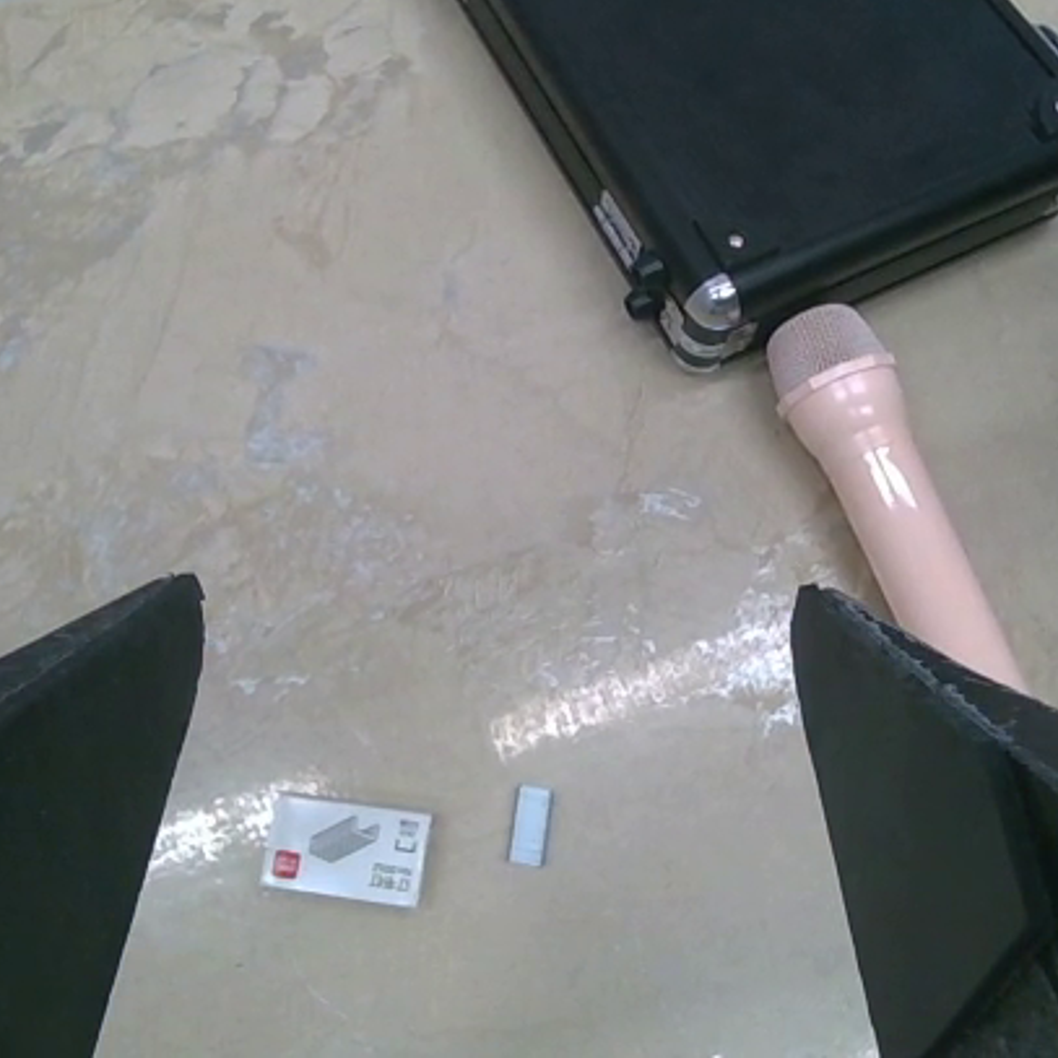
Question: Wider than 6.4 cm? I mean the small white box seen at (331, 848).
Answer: no

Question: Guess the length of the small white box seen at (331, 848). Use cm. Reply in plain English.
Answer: The actual length of the small white box seen at (331, 848) is close to 5.1 cm.

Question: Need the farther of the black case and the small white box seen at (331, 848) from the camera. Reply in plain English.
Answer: Depth comparison of the black case and the small white box seen at (331, 848): the farther is the black case.

